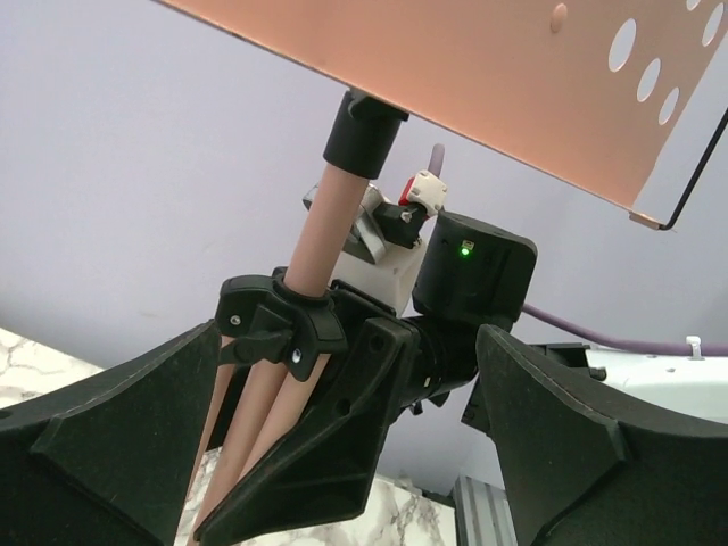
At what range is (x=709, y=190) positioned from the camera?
493mm

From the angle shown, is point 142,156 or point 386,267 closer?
point 386,267

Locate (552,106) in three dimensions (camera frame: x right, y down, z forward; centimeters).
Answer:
(8.0, -7.5, 19.3)

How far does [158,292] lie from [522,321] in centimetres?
47.6

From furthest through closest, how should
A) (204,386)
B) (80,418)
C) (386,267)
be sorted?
(386,267)
(204,386)
(80,418)

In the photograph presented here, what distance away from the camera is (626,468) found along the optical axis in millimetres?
64

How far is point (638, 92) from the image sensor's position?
238 mm

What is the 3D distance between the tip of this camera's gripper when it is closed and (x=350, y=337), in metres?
0.078

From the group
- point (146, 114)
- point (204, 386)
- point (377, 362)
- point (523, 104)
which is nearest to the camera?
point (204, 386)

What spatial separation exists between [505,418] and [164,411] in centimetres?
8.7

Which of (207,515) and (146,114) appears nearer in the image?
(207,515)

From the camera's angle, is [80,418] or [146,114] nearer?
[80,418]

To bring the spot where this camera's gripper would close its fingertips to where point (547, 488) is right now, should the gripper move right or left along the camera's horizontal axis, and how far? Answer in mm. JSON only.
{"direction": "right", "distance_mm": 44}

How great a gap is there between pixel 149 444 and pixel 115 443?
0.59 inches

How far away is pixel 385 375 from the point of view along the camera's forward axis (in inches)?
8.02

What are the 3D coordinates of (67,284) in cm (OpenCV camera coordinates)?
(-41.0, 0.9, 60.3)

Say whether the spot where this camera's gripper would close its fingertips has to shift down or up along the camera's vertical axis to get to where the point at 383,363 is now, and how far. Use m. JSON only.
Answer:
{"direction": "down", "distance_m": 0.019}

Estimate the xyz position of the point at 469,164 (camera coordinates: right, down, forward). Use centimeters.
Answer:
(11.6, -13.1, 51.1)

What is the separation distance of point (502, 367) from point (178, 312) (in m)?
0.562

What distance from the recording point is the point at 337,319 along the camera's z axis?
0.210 metres

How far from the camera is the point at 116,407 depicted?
0.288ft

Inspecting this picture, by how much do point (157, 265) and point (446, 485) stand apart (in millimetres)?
506

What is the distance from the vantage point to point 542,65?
18.0 cm

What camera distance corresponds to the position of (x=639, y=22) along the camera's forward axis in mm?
218

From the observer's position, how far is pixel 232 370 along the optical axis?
0.225 m

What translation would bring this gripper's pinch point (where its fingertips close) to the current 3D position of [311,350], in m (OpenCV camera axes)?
(-0.018, 0.012, 0.044)

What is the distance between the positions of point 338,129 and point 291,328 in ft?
0.289
